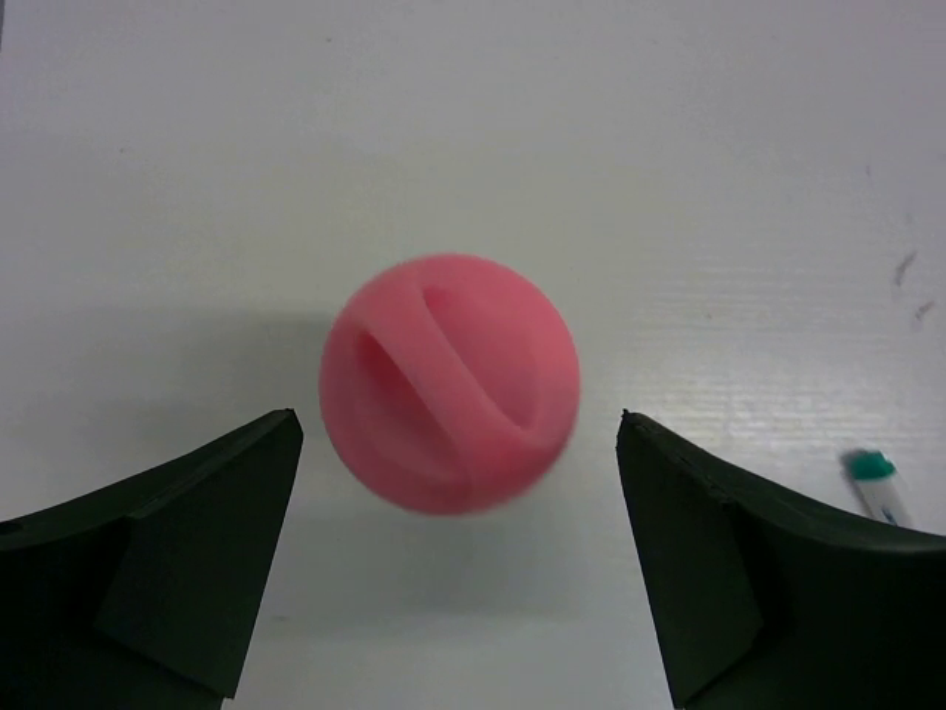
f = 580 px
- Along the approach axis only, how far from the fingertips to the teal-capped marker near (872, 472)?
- About 14 millimetres.
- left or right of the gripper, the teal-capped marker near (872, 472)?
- Right.
